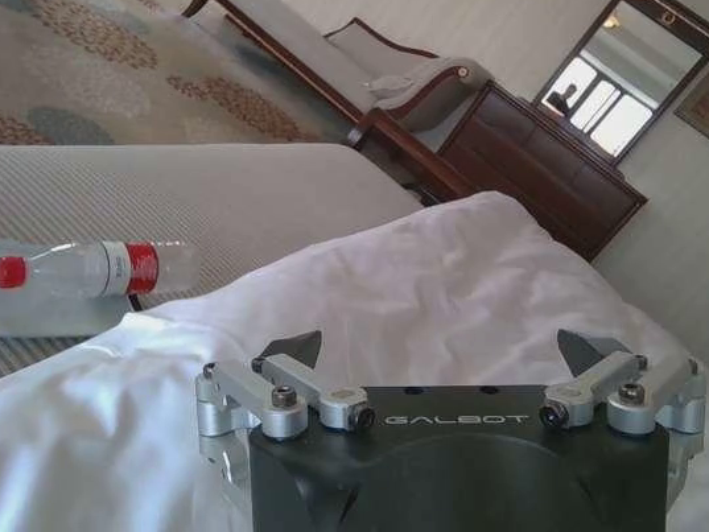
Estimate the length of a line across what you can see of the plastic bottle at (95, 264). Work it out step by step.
Real span ≈ 5.8 cm
Edges: (95, 243), (97, 296)
Span in the image = √((97 − 95)² + (296 − 243)²) = 53 px
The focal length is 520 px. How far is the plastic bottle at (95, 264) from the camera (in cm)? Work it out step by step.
Depth = focal length × real span / span in the image = 520 × 5.8 / 53 = 56.9 cm
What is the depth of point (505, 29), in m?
3.451
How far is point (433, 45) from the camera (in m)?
3.612
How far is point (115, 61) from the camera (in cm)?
219.9
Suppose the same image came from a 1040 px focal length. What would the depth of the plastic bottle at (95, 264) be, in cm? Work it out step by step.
Depth = focal length × real span / span in the image = 1040 × 5.8 / 53 = 113.8 cm
